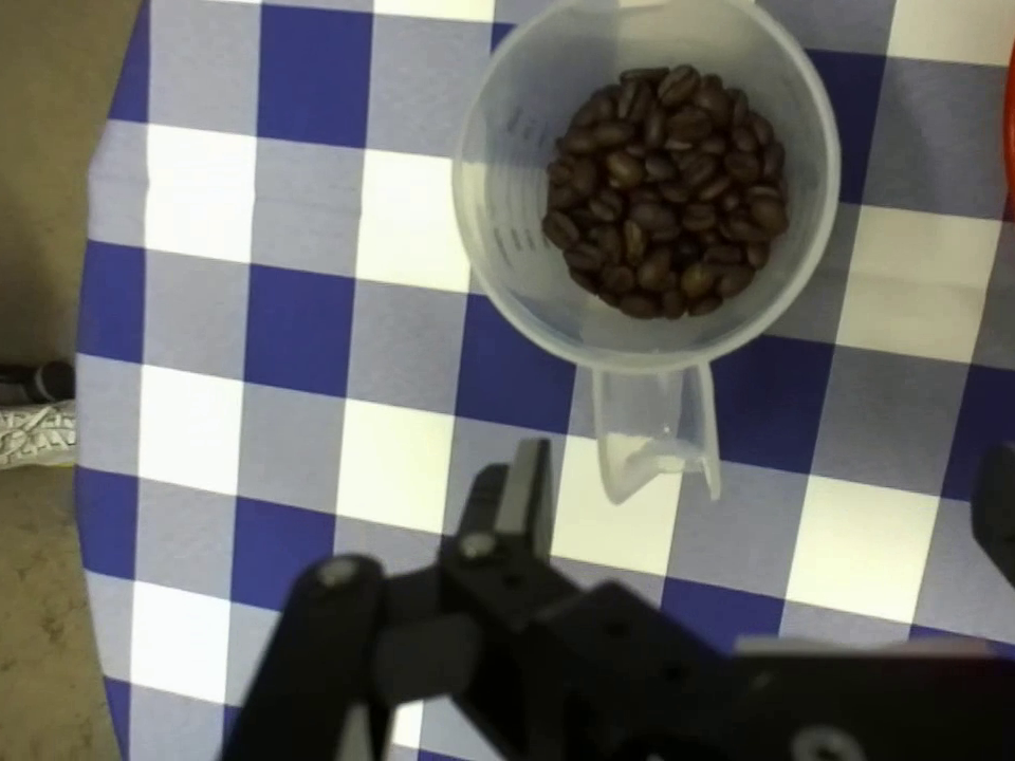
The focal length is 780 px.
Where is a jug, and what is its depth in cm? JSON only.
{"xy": [592, 38], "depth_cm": 18.4}
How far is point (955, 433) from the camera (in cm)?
24.1
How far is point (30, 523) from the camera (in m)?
1.151
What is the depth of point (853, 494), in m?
0.249
